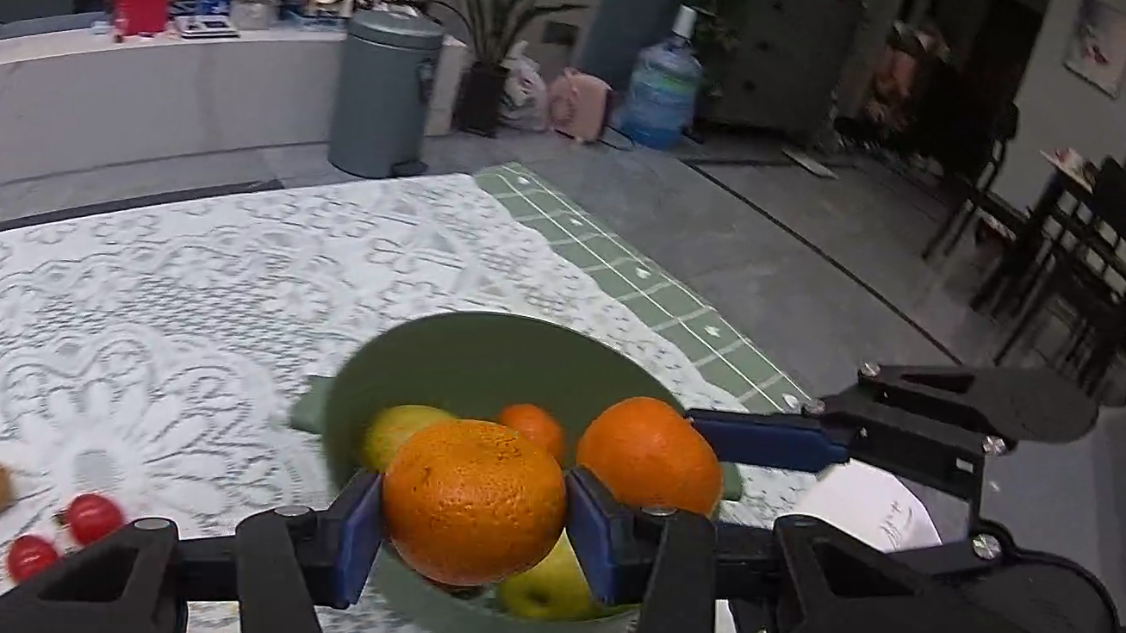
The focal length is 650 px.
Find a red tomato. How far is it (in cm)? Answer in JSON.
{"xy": [92, 516], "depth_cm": 26.0}
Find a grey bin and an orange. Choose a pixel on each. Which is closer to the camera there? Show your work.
Grey bin: pixel (389, 49), depth ≈ 141.6 cm
Orange: pixel (470, 493), depth ≈ 13.3 cm
Depths: 13.3 < 141.6
Closer to the camera: orange
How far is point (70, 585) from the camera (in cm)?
7.3
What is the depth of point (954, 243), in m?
2.51
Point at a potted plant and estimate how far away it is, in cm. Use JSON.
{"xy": [494, 7], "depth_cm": 183.6}
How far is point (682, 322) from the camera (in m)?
0.58
